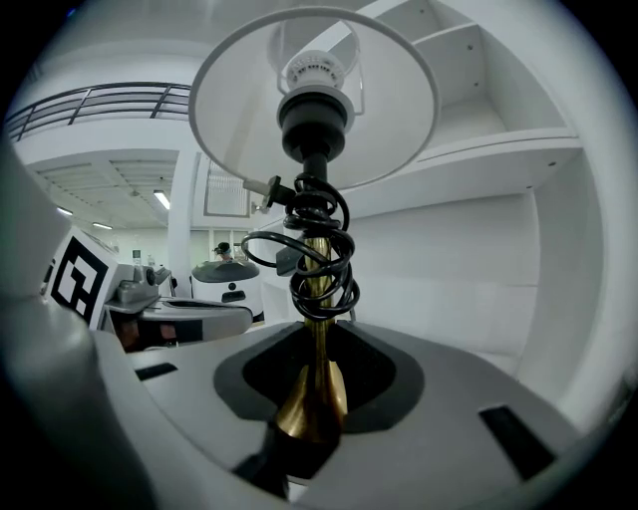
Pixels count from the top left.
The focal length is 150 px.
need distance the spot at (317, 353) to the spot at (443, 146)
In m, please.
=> I get 0.283 m.
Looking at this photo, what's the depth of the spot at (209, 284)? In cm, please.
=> About 83.1 cm.
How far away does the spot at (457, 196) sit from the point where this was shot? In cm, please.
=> About 25.8 cm from the camera.
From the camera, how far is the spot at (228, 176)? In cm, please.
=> That's 59.3 cm.
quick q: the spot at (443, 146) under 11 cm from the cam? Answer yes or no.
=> No
